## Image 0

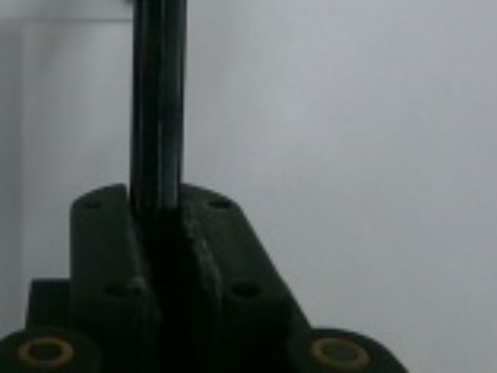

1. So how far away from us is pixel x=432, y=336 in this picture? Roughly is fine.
around 16 cm
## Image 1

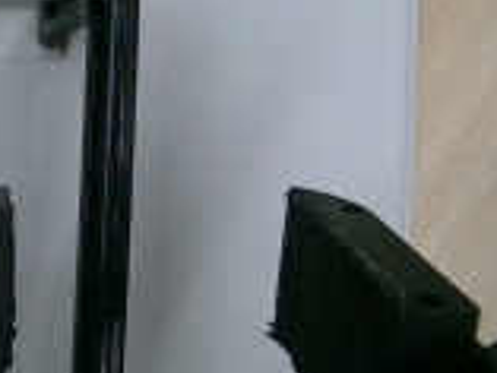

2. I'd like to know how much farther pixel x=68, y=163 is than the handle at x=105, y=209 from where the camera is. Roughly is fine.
around 4 cm
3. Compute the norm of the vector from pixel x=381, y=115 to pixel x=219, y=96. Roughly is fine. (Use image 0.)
around 4 cm
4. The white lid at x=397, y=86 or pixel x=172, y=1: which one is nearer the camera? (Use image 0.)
pixel x=172, y=1
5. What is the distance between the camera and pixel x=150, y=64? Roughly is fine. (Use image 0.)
around 9 cm
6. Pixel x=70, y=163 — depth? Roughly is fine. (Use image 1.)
around 17 cm
